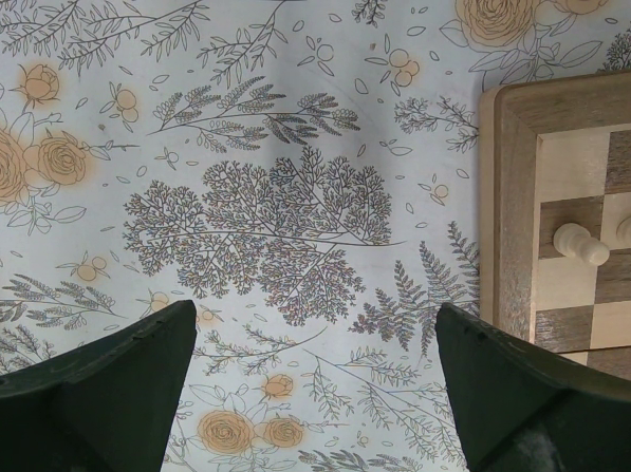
In a 180-degree rotated copy of this photo, is the gripper to the right of the pale pawn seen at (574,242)?
Answer:
yes
Of the two sideways gaps around the pale pawn, is the gap to the left border the larger one?
Answer:
yes
